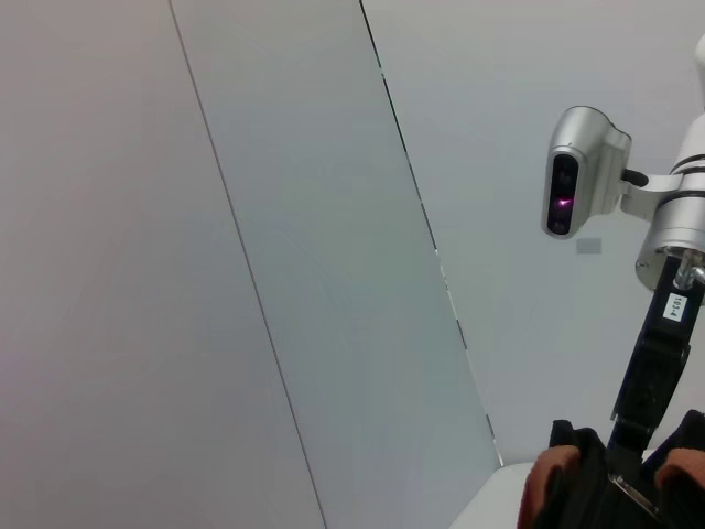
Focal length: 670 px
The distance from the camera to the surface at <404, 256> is 34.4 inches.
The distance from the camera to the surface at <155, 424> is 19.1 inches.
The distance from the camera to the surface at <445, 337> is 35.8 inches.
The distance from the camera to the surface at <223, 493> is 20.4 inches.
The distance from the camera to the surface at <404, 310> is 32.9 inches.
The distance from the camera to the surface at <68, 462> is 16.7 inches.
